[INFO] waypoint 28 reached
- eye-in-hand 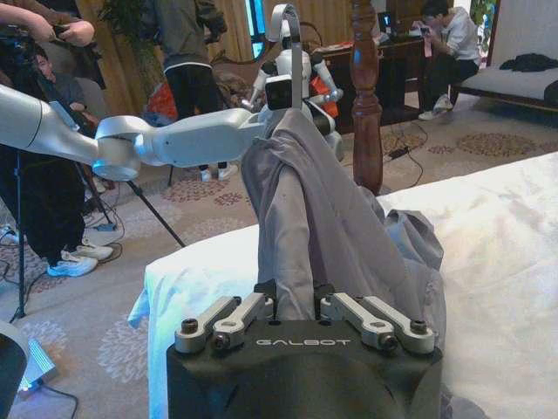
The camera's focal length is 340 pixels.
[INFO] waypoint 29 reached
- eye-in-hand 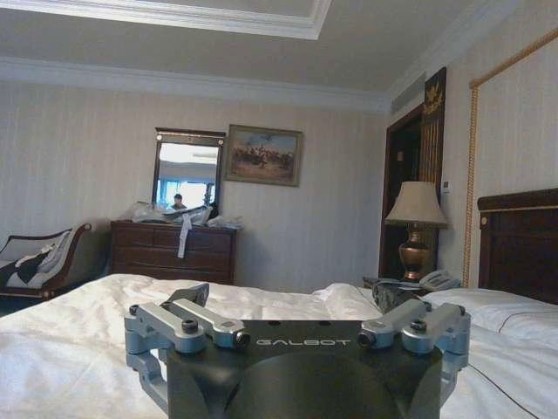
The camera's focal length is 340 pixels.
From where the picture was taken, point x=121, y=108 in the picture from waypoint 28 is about 15 feet away.
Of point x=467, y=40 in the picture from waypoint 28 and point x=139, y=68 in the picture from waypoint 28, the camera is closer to point x=467, y=40 in the picture from waypoint 28.
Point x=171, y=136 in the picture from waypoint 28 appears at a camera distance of 2 feet.
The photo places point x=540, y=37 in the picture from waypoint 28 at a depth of 11 feet.
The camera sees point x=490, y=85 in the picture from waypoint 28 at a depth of 10 feet.
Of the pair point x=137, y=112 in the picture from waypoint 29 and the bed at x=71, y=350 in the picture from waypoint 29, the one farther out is point x=137, y=112 in the picture from waypoint 29.
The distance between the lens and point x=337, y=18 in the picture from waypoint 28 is 16 feet.
